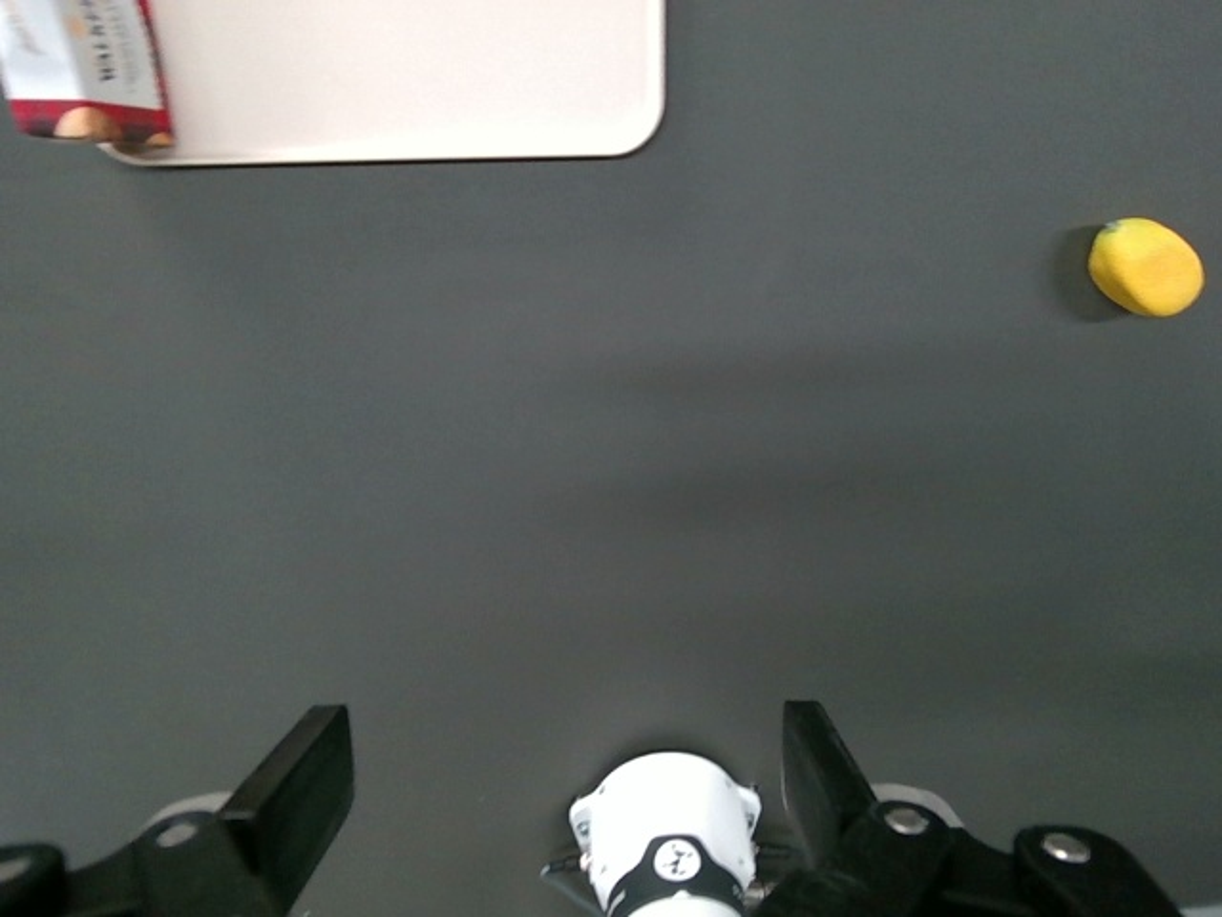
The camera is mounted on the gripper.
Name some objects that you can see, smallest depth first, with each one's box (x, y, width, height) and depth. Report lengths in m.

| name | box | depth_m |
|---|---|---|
| red and white box | [0, 0, 174, 147] | 0.417 |
| white tray | [107, 0, 557, 166] | 0.484 |
| yellow lemon | [1088, 218, 117, 99] | 0.516 |

